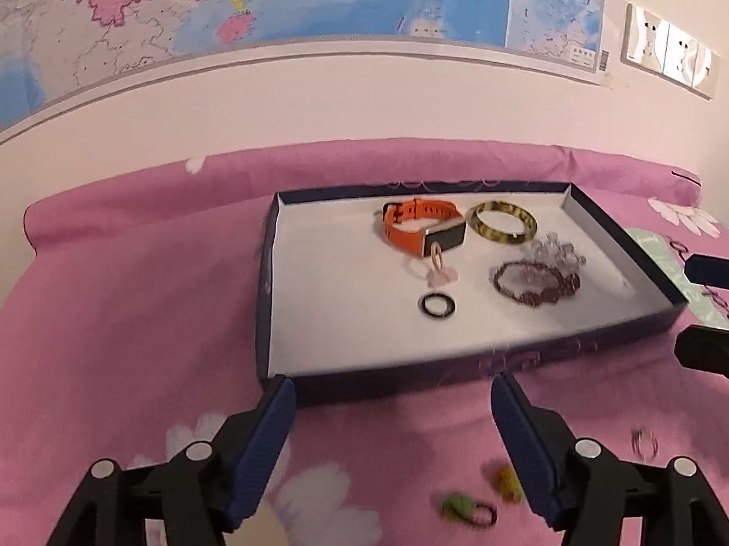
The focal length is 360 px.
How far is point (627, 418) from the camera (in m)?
0.173
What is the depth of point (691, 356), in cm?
10.7
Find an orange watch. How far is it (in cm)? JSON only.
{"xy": [448, 234], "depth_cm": 27.2}
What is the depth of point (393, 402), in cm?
18.4
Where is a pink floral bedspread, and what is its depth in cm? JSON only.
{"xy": [119, 351], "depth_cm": 18.9}
